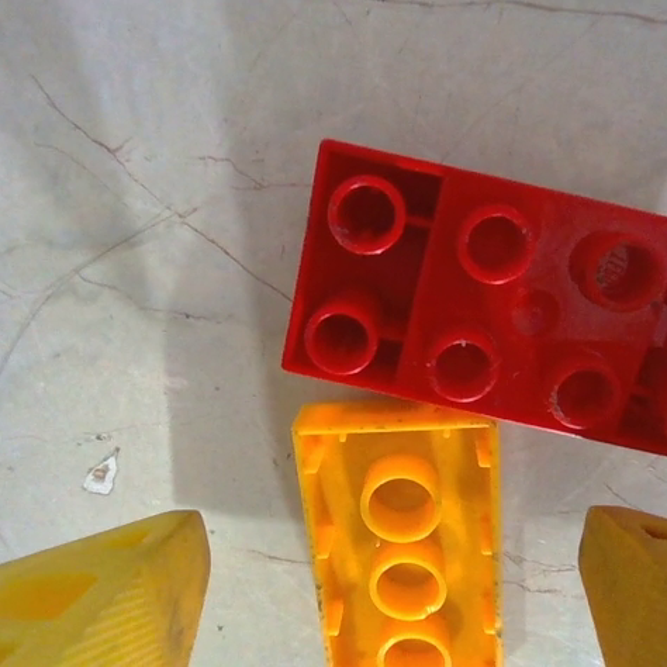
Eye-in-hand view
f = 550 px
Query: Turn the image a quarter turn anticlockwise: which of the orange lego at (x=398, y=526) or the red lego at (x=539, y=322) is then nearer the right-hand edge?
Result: the orange lego
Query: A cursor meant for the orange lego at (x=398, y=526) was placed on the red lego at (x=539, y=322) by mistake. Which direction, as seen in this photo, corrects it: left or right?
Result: left
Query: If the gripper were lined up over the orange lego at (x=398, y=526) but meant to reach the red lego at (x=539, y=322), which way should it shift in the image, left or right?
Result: right
